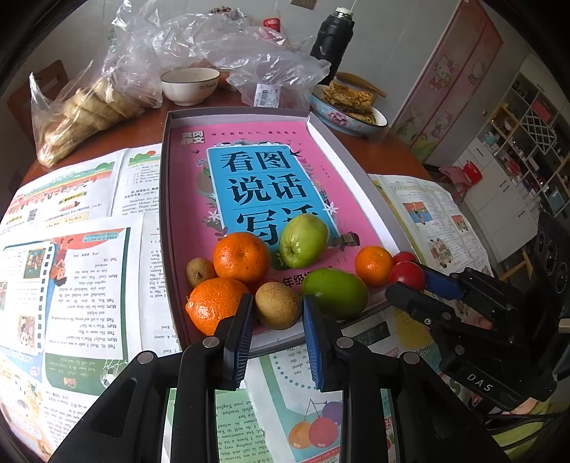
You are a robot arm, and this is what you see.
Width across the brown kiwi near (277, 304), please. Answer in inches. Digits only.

1.0

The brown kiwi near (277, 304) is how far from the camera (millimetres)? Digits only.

112

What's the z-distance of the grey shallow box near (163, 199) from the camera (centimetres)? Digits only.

16.9

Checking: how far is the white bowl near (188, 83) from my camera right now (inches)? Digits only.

10.4

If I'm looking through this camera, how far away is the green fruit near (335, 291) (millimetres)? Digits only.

143

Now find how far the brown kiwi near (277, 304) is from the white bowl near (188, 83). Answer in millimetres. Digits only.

361

